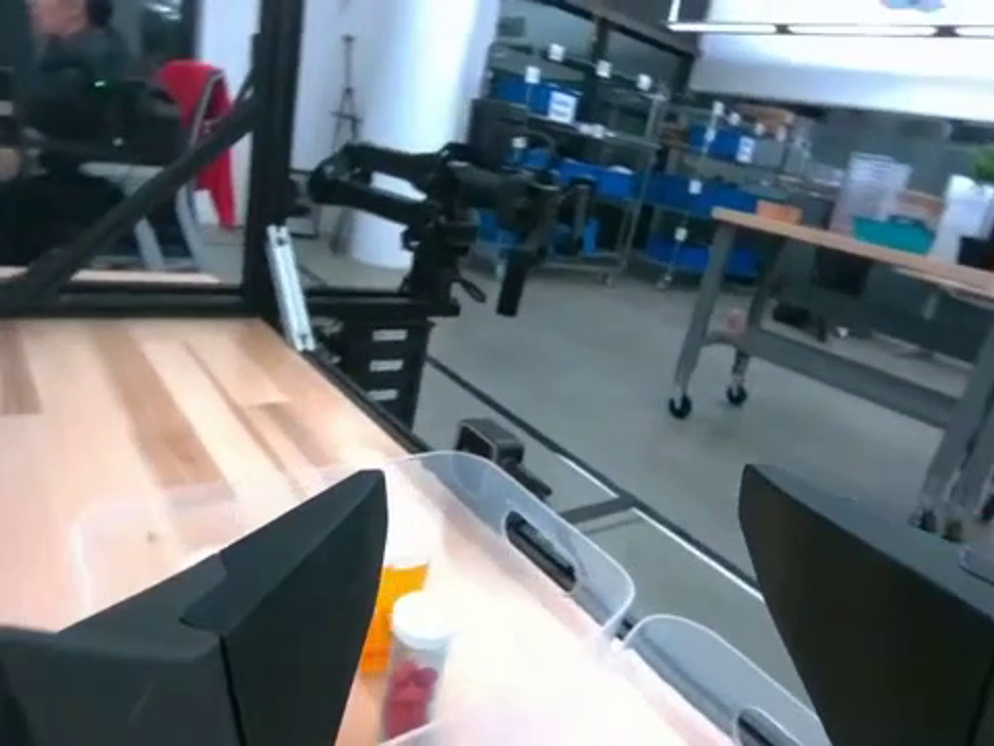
Advance the TCP 3 inches along its approach direction: would it remain short of the white cap at <421, 622>?
[A] Yes
[B] No
[A]

In the wrist cam view, is the white cap at <421, 622> up or down from where the gripper points, and by how much?
[A] up by 5 inches
[B] down by 5 inches
[B]

is the white cap at <421, 622> on the gripper's right side
[A] No
[B] Yes
[A]

